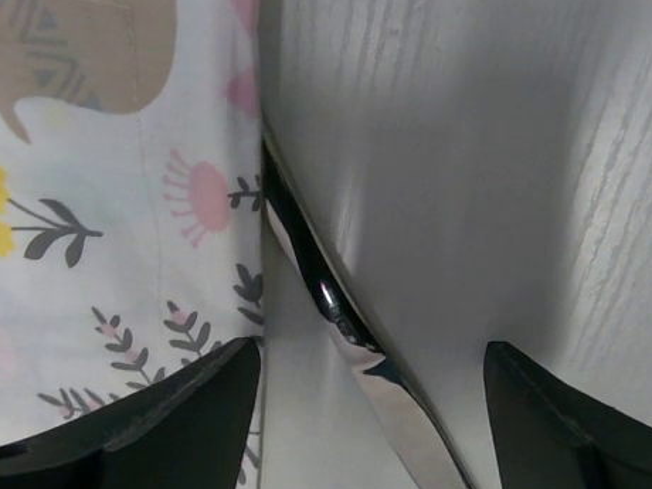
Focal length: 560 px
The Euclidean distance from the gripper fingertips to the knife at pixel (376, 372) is 8 millimetres.
